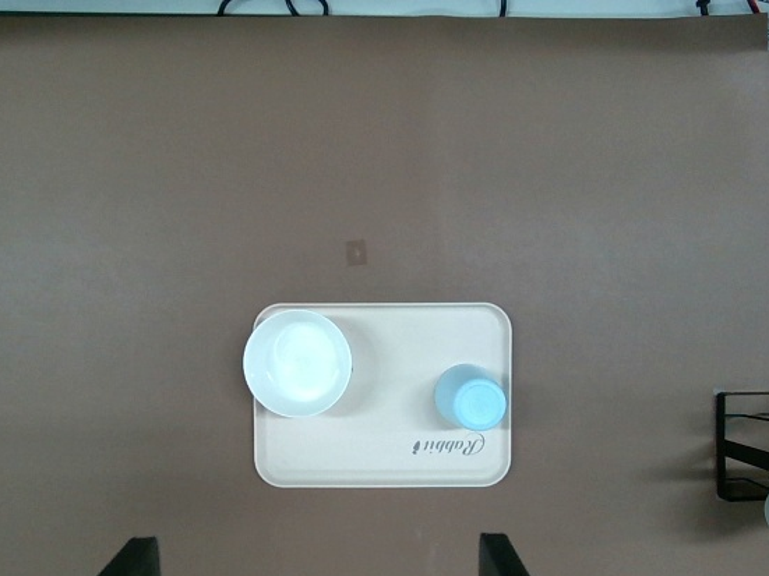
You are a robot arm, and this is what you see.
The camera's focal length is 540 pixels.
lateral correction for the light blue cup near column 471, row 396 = 13 centimeters to the right
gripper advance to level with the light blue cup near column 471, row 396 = 39 centimeters
